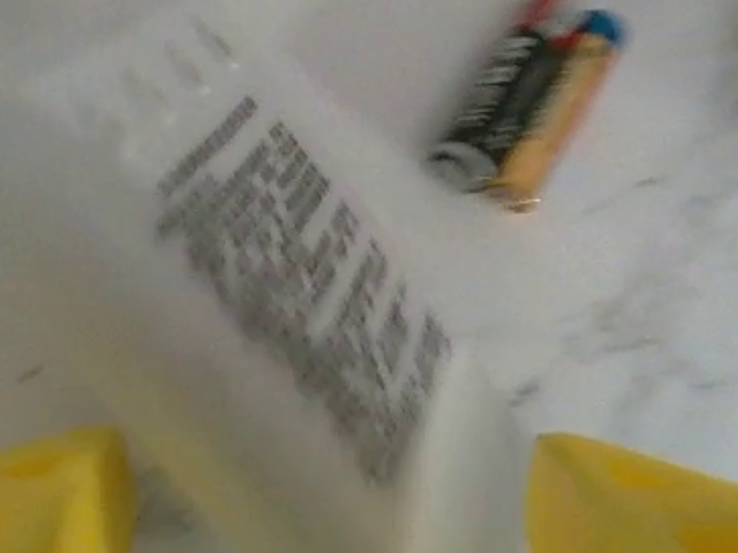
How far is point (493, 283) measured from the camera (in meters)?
0.14

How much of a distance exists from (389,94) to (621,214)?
0.06 metres

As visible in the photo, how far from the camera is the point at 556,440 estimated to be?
0.09 metres

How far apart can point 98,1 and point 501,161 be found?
0.224ft

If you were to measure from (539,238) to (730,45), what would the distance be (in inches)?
2.88

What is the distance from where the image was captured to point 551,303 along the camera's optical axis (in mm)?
151

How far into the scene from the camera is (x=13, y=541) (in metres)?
0.07

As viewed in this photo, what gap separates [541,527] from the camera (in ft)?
0.31

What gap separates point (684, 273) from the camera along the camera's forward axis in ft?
0.56

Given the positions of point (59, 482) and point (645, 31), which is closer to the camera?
point (59, 482)

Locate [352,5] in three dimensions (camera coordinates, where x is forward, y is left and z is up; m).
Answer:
(0.129, 0.003, 0.045)

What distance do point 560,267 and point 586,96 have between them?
3.2 cm

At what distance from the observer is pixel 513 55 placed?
0.14m

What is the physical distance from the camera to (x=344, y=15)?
128 millimetres

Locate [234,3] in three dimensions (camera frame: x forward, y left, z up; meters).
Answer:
(0.118, 0.020, 0.042)

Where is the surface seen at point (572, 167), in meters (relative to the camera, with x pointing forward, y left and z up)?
(0.154, -0.039, 0.021)

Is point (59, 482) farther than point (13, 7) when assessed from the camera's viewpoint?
No

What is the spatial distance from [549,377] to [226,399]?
0.267 ft

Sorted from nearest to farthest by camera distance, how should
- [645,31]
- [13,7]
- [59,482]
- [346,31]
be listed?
1. [59,482]
2. [13,7]
3. [346,31]
4. [645,31]

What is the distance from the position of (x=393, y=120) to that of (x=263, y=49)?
0.03 meters

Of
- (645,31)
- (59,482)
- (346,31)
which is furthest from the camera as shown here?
(645,31)

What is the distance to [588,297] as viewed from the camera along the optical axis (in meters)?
0.16

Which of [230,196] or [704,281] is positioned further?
[704,281]
